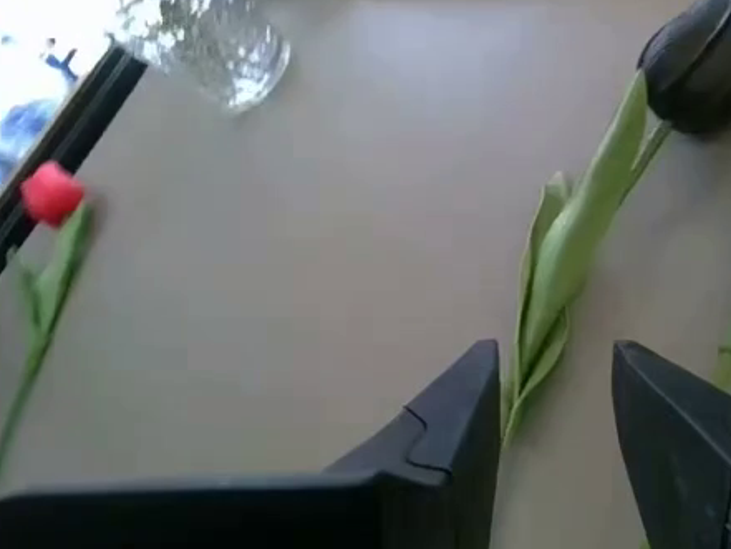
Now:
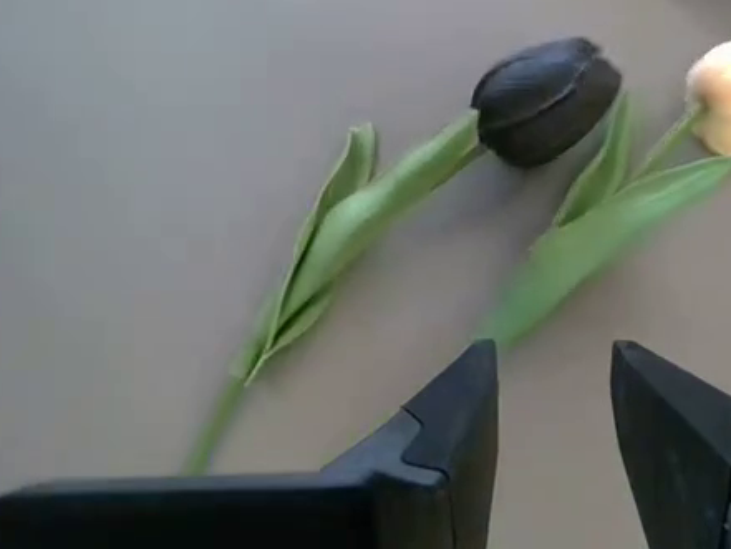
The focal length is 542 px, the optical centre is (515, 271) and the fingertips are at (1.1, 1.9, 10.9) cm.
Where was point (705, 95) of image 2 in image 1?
out of view
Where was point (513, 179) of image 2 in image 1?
[715, 153]
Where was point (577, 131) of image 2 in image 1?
out of view
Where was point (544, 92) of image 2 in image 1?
[705, 28]
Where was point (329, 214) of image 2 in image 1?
[542, 246]
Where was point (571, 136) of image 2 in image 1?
out of view
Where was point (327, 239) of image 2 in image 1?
[543, 267]
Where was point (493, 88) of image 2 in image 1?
[655, 49]
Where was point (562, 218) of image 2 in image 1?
out of view
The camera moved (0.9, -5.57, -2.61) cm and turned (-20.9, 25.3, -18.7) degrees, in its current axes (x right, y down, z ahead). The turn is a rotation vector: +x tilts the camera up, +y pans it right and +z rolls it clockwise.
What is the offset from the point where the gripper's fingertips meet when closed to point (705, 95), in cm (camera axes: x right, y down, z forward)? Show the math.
In image 1: out of view, so can't triangulate
Depth by eye: about 16.9 cm
Right of the camera = (x - centre x) * depth / focal length = (705 - 515) * 16.9 / 542 = 5.9 cm
Down from the camera = (y - centre y) * depth / focal length = (95 - 271) * 16.9 / 542 = -5.5 cm
Offset = (right, down, depth) - fingertips = (5.9, -5.5, 16.9) - (1.1, 1.9, 10.9) = (4.8, -7.4, 6.0) cm
Is that point where the fingertips would close? no
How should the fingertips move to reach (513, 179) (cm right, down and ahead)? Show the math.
In image 1: (715, 153)
Lens distortion: small
Corrected for the turn = (715, 153) rotated by (20.9, -25.3, 18.7) degrees = (541, -23)
Shift in y = -23 - 179 = -202 px
Pixels from centre = -23 - 271 = -294 px
Depth = (focal length * move down - pixels from centre * move ahead) / shift = (542 * (-5.57) - (-294) * (-2.61)) / (-202) = (-3018.94 - 767.34) / (-202) = -3786.28 / (-202) = 18.7 cm
Right of the camera = (x - centre x) * depth / focal length = (513 - 515) * 18.7 / 542 = -0.1 cm
Down from the camera = (y - centre y) * depth / focal length = (179 - 271) * 18.7 / 542 = -3.2 cm
Offset = (right, down, depth) - fingertips = (-0.1, -3.2, 18.7) - (1.1, 1.9, 10.9) = (-1.2, -5.1, 7.8) cm
Is that point where the fingertips would close? no
